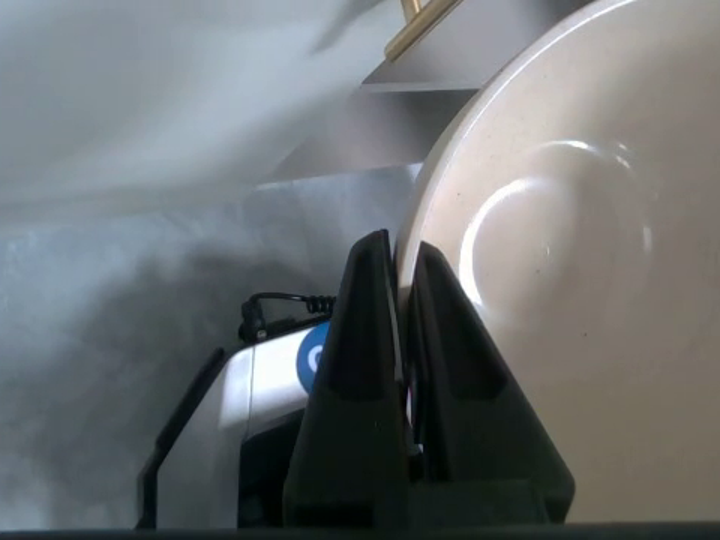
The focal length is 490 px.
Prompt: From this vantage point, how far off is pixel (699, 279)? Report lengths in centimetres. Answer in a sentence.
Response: Pixel (699, 279) appears at a camera distance of 19.0 cm.

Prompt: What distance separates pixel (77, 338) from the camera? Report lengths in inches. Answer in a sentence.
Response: From the viewpoint of this photo, pixel (77, 338) is 25.7 in away.

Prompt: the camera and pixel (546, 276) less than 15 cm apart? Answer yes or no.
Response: No.

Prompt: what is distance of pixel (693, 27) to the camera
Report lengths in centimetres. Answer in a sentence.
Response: The z-distance from the camera to pixel (693, 27) is 14.5 cm.

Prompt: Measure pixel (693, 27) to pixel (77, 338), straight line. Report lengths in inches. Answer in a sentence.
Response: The distance of pixel (693, 27) from pixel (77, 338) is about 28.2 in.

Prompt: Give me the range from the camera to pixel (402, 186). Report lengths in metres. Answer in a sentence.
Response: In camera coordinates, pixel (402, 186) has a depth of 0.918 m.

